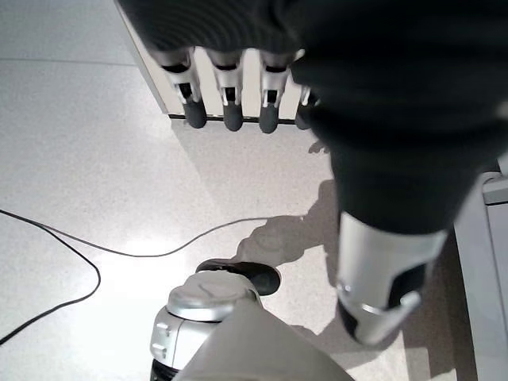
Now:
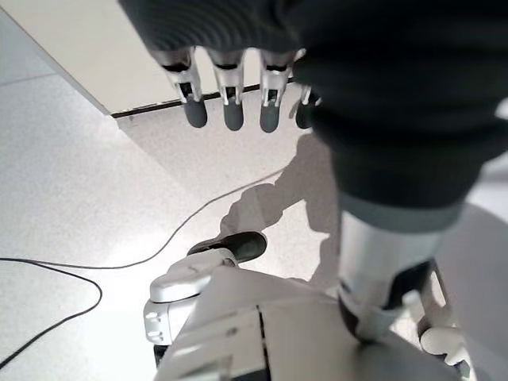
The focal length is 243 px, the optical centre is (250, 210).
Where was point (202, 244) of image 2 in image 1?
[215, 262]
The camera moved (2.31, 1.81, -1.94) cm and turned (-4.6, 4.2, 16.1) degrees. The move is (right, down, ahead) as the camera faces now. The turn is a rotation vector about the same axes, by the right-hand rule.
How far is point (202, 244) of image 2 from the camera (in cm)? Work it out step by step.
Same point in image 1: (215, 262)
Lens distortion: small
Corrected for the turn = (215, 262) rotated by (4.6, -4.2, -16.1) degrees = (211, 253)
Parallax in x = 211 - 202 = 9 px, too small to triangulate
Estimated depth: about 62.7 cm
